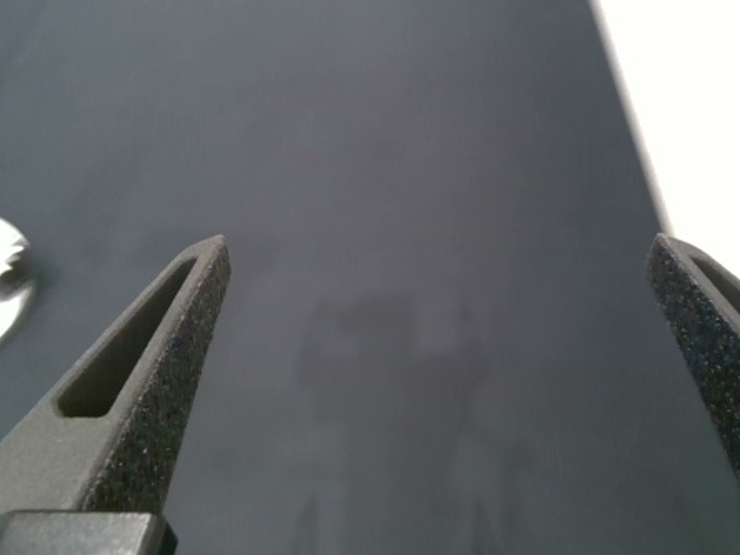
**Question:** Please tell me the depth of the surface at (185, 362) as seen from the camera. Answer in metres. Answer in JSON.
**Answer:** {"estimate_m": 0.100}

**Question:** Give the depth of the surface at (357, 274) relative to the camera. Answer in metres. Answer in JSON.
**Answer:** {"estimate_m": 0.425}

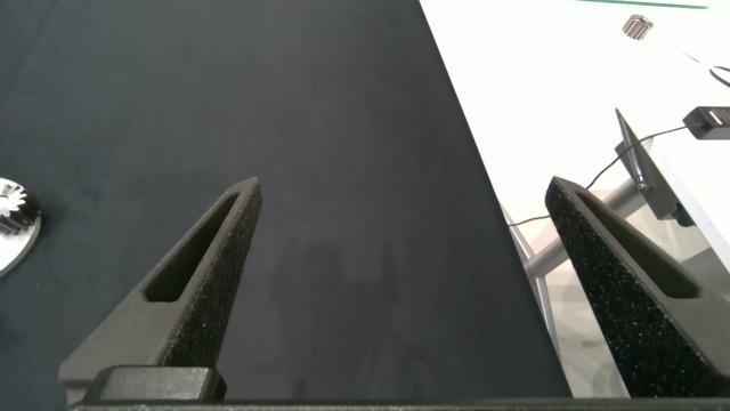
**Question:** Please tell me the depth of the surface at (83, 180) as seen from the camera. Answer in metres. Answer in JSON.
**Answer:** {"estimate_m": 0.416}

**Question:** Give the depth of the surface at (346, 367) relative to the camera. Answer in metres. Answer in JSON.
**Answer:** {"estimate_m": 0.349}

